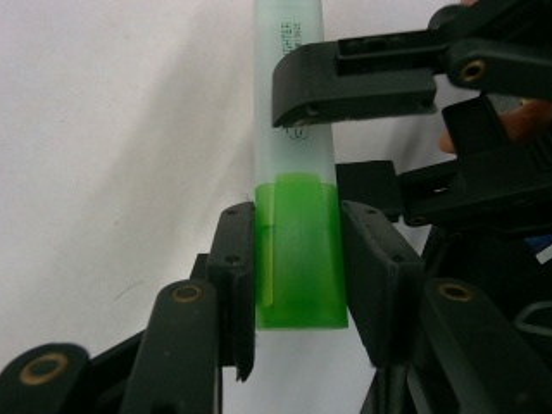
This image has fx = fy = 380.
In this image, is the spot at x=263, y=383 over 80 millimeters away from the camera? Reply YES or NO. YES.
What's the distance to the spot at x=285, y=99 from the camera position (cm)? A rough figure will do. 9 centimeters.
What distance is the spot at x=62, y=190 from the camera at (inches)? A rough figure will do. 6 inches.
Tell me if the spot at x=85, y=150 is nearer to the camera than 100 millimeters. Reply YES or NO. NO.
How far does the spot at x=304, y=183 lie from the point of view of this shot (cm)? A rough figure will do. 9 centimeters.
